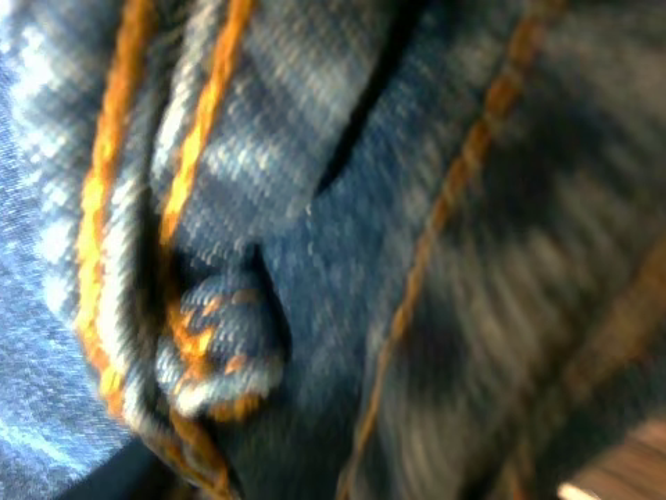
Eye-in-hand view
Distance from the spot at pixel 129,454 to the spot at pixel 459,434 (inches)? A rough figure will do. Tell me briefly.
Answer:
Around 2 inches.
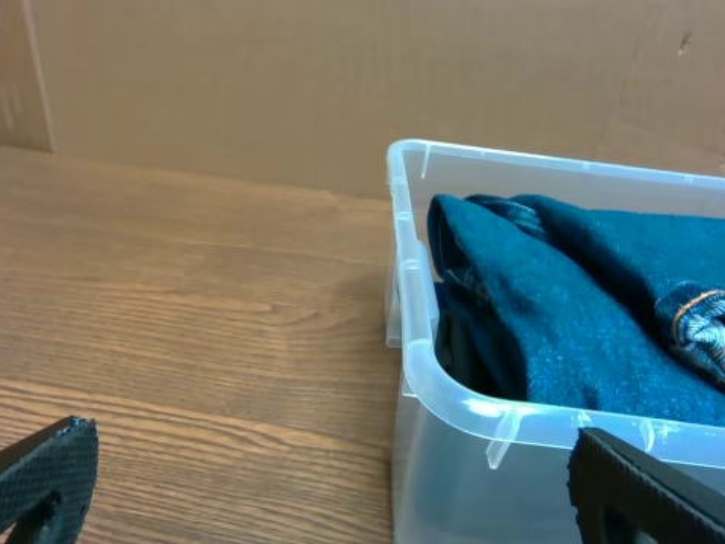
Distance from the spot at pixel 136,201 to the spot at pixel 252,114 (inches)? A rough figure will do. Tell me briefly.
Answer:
Around 7 inches.
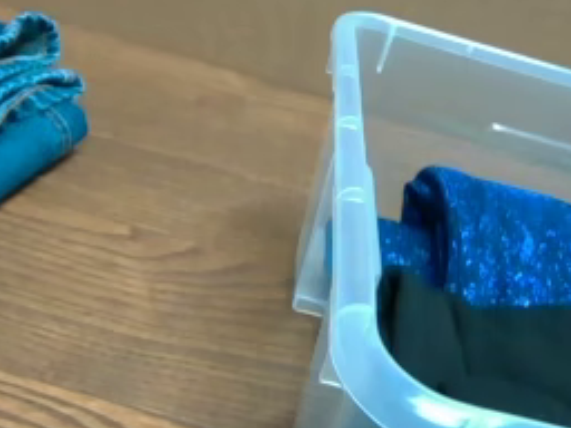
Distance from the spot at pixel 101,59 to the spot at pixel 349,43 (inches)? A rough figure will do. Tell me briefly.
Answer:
Around 11 inches.
